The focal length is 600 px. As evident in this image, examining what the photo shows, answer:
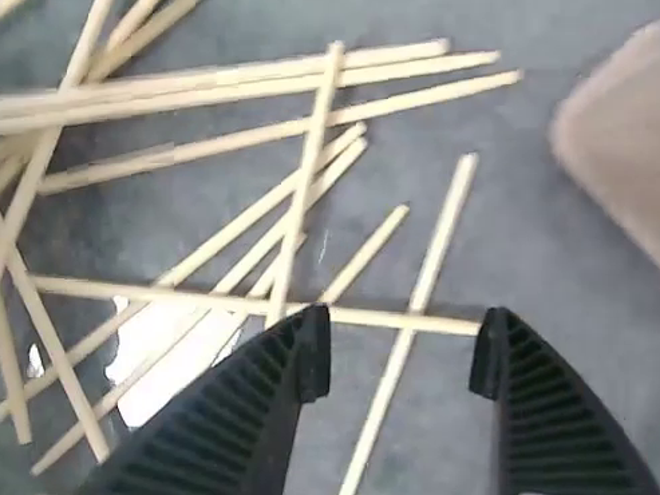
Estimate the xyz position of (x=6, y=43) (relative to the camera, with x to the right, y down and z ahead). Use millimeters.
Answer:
(-127, -81, 248)

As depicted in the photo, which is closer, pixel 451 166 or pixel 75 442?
pixel 451 166

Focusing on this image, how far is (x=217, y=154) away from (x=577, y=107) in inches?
5.56

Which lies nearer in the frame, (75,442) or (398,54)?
(398,54)

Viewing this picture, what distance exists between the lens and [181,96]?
9.39 inches

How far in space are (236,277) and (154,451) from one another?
15.4 cm

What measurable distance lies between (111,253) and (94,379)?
0.169 feet

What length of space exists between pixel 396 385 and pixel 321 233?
6.9 cm

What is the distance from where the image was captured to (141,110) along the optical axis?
23.7 cm

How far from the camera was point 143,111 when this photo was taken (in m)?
0.238

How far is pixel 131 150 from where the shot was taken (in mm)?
246

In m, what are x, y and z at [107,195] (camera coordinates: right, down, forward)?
(-0.088, -0.021, 0.249)

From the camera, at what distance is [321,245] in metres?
0.242

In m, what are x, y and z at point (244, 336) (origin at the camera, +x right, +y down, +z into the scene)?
(-0.034, 0.036, 0.249)

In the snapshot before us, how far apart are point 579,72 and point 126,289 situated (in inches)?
7.78

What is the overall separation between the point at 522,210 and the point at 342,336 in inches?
3.47

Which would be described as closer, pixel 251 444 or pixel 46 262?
pixel 251 444

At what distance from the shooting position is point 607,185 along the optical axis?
0.710ft

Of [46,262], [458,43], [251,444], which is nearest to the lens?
[251,444]

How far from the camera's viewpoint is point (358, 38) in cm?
23.5

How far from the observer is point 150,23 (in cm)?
24.0

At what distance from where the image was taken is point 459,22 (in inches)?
9.06

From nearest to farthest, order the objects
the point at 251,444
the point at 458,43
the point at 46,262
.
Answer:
1. the point at 251,444
2. the point at 458,43
3. the point at 46,262
